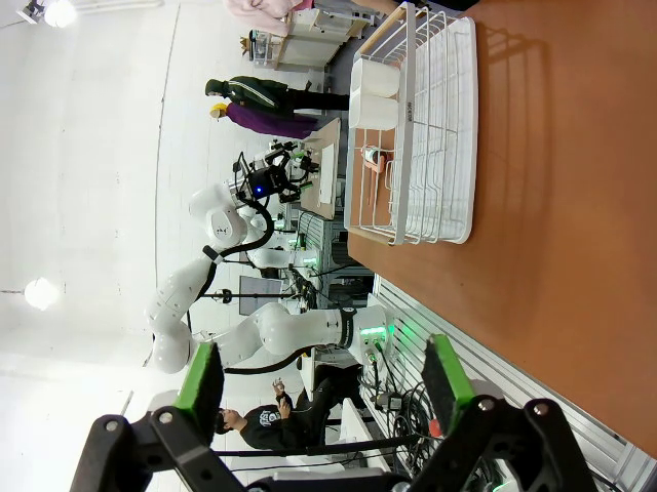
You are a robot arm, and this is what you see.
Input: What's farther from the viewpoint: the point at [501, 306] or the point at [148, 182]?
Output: the point at [148, 182]
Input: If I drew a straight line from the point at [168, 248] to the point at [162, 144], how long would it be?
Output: 1.06 metres
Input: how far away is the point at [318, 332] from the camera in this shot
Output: 1.09 metres
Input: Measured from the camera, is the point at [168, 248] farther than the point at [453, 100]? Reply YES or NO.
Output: YES
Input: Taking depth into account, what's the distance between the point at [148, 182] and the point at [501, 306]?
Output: 3.62 metres
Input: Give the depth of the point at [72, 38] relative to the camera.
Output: 2.85 metres
